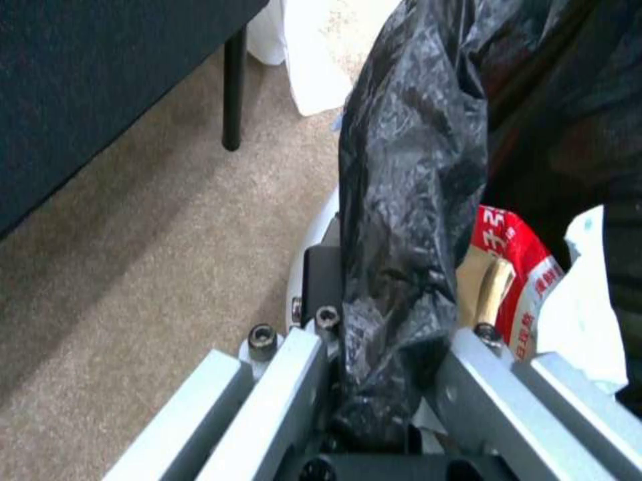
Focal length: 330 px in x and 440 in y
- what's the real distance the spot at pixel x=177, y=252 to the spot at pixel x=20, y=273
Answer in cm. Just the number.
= 16
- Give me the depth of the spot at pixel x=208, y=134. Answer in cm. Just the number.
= 47
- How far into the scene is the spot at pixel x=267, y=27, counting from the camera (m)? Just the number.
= 0.50
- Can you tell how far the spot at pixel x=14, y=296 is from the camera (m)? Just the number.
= 0.35
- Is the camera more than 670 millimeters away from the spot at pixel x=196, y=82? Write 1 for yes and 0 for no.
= 0
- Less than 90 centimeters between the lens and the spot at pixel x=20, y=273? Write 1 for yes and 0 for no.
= 1
